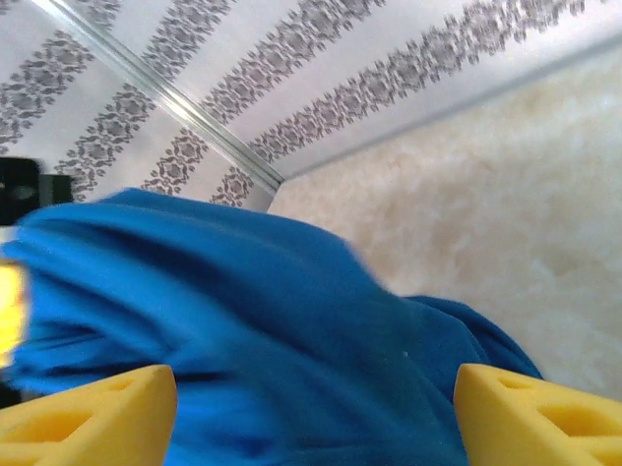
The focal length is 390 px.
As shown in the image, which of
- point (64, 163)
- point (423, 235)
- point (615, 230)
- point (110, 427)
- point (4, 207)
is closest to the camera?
point (110, 427)

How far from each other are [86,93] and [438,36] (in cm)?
63.4

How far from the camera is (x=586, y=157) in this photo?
0.351 m

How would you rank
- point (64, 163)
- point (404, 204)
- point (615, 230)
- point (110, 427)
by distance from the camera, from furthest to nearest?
point (64, 163), point (404, 204), point (615, 230), point (110, 427)

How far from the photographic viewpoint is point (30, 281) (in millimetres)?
157

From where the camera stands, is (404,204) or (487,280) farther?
(404,204)

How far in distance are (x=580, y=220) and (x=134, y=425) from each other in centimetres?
36.3

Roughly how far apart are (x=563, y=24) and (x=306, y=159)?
1.685ft

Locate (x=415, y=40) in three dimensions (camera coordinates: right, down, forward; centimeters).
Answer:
(14.2, -26.0, 52.2)

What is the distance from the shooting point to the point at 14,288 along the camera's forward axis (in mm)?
155

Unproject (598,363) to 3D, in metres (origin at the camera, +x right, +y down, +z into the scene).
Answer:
(0.194, 0.088, 0.256)

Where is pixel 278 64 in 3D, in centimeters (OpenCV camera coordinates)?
(-5.5, -28.4, 65.4)

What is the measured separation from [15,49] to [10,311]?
28.83 inches

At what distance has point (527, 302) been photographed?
1.037ft

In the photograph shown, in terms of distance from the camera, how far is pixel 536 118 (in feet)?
1.391

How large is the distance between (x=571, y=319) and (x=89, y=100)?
823 mm

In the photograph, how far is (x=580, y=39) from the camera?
437 millimetres

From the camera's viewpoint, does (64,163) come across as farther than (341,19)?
Yes

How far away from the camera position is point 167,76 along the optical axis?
785mm

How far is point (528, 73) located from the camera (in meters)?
0.482

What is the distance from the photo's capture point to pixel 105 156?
742mm

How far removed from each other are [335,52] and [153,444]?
60.4 cm

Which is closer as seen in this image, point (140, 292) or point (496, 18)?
point (140, 292)
